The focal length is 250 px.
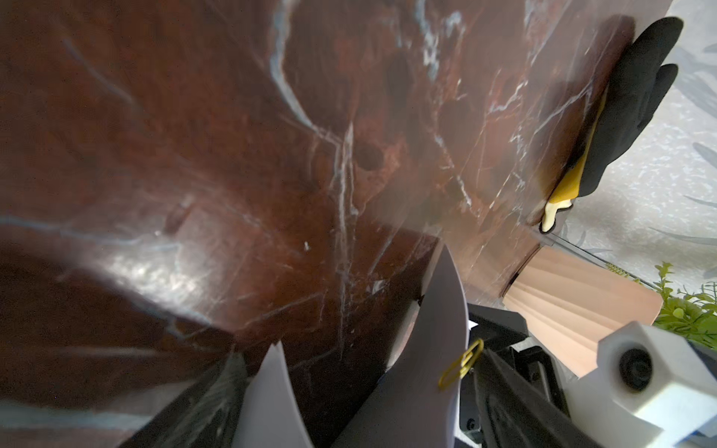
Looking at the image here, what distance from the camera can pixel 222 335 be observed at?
3.42 inches

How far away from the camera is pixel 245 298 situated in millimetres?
85

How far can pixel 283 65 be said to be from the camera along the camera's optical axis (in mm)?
57

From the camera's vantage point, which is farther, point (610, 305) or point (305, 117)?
point (610, 305)

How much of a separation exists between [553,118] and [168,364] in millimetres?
262

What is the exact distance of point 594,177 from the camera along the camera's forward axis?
0.27 m

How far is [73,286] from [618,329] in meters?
0.21

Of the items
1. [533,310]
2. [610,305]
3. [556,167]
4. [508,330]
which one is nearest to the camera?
[508,330]

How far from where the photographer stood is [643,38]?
20.5 cm

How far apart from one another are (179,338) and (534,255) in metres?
0.62

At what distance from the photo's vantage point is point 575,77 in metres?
0.18

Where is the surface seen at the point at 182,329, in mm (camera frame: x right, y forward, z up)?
(-53, 75, -30)

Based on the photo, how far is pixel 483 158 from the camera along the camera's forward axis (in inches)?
5.82

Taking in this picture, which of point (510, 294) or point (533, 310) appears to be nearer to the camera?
point (533, 310)

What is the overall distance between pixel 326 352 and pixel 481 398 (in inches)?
3.31

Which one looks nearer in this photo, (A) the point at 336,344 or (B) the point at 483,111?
(B) the point at 483,111

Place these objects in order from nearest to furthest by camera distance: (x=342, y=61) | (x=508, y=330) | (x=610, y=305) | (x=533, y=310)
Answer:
(x=342, y=61) → (x=508, y=330) → (x=610, y=305) → (x=533, y=310)

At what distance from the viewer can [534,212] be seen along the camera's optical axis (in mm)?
323

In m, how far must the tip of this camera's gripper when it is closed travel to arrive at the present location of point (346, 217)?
0.05

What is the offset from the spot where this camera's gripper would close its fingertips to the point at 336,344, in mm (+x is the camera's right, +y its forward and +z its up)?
(-13, 53, -17)

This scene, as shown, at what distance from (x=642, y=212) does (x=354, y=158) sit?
69.0cm

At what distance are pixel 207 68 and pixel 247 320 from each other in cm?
7.5

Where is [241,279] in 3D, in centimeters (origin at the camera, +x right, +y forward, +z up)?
(-3.7, 8.0, -1.7)

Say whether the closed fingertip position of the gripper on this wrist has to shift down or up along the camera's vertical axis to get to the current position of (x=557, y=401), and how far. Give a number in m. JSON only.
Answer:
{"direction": "down", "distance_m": 0.062}

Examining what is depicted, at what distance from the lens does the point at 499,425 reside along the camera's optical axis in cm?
8.0

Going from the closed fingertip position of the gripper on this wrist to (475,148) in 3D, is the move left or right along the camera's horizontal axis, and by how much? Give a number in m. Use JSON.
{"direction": "right", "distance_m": 0.064}

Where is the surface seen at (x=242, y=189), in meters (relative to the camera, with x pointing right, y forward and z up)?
(-0.030, 0.066, 0.008)
